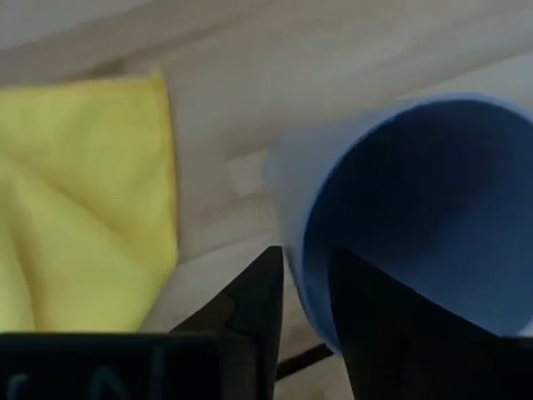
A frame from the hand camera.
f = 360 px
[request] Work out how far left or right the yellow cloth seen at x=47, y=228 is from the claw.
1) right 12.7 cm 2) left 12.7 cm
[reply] 2) left 12.7 cm
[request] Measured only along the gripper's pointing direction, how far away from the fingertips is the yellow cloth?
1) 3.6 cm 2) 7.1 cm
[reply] 2) 7.1 cm
